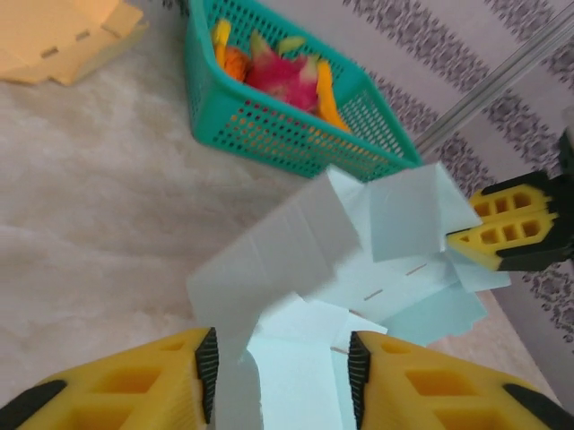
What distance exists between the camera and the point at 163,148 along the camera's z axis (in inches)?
14.65

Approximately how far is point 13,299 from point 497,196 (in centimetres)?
31.7

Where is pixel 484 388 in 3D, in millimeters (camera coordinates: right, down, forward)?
(36, 30, 62)

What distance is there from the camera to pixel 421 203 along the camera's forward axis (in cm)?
16.4

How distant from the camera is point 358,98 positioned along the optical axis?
2.045 feet

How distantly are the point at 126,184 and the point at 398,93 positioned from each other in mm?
621

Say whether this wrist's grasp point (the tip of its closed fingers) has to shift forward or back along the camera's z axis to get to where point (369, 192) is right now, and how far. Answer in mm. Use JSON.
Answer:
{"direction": "forward", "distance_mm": 85}

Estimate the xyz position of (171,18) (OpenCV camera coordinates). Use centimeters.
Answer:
(-15.7, -28.6, 50.1)

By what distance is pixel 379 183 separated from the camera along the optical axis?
0.585 feet

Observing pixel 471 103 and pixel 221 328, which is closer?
pixel 221 328

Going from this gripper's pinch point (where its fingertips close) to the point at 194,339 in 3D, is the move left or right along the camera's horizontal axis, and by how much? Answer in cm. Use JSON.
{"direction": "left", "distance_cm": 2.1}

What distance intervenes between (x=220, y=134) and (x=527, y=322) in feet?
2.222

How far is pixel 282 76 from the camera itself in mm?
435

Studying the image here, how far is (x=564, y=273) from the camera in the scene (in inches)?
25.13

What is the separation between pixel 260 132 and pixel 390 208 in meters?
0.252

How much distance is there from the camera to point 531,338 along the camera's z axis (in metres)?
0.664

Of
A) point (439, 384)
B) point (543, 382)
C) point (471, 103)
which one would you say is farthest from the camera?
point (471, 103)

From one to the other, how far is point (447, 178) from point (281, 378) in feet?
0.630

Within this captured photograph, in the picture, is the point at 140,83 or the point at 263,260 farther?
the point at 140,83

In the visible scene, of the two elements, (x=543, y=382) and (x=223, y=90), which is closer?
(x=223, y=90)

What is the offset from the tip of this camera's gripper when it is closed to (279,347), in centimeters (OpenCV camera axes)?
(-0.2, 7.1, 19.3)

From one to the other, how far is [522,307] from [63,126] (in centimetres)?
80.4

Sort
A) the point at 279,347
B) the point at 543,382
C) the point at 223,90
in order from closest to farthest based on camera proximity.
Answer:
the point at 279,347
the point at 223,90
the point at 543,382

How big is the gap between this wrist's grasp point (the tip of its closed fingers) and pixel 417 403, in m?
0.042

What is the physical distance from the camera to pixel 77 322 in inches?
9.03

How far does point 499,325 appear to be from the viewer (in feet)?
1.945

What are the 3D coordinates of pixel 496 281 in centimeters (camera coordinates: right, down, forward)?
(16.7, 4.9, 27.1)
